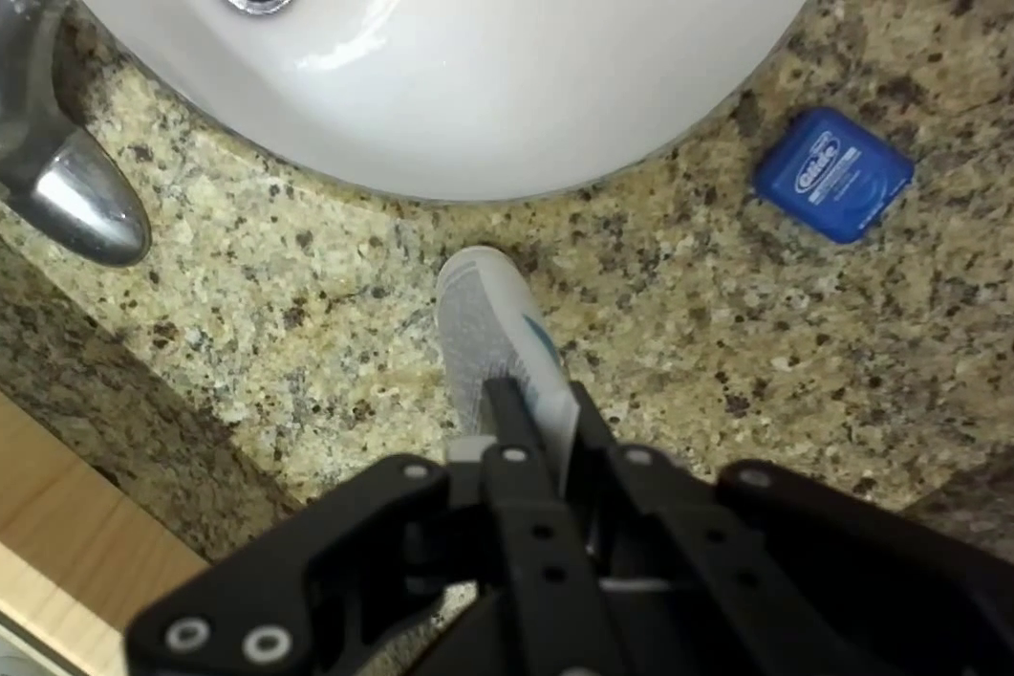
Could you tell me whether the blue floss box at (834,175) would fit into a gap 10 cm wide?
yep
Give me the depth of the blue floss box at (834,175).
28.5 cm
